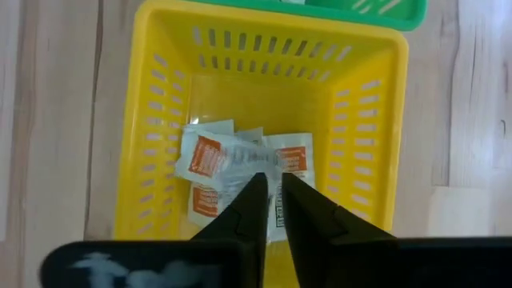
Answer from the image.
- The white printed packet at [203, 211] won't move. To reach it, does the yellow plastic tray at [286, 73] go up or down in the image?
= down
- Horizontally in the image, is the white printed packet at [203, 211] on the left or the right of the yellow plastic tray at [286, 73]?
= left
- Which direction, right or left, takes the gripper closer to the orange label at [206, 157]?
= left
